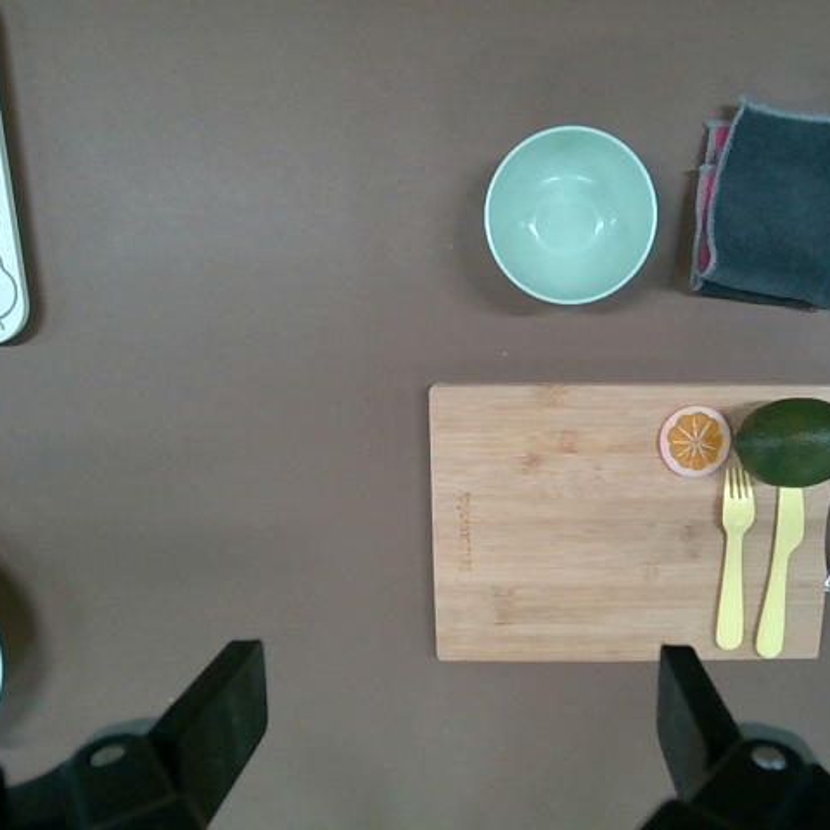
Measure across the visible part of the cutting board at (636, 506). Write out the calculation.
Physical span ≈ 23.6 cm
Opposite edges: (636, 386), (636, 659)
Span in the image = 659 − 386 = 273 px
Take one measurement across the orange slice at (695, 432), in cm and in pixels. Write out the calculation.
Physical span ≈ 5.6 cm
Opposite edges: (695, 407), (695, 476)
Span in the image = 476 − 407 = 69 px
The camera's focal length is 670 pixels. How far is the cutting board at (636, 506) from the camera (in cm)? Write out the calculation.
Distance from the camera = focal length × physical span / span in the image = 670 × 23.6 / 273 = 57.9 cm
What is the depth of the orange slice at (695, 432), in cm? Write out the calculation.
Distance from the camera = focal length × physical span / span in the image = 670 × 5.6 / 69 = 54.4 cm
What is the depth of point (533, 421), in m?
0.53
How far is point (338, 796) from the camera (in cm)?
61.2
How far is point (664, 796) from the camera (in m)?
0.61
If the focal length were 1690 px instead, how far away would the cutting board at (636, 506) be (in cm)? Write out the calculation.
Distance from the camera = focal length × physical span / span in the image = 1690 × 23.6 / 273 = 146.1 cm
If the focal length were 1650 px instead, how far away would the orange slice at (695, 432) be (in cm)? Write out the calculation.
Distance from the camera = focal length × physical span / span in the image = 1650 × 5.6 / 69 = 133.9 cm
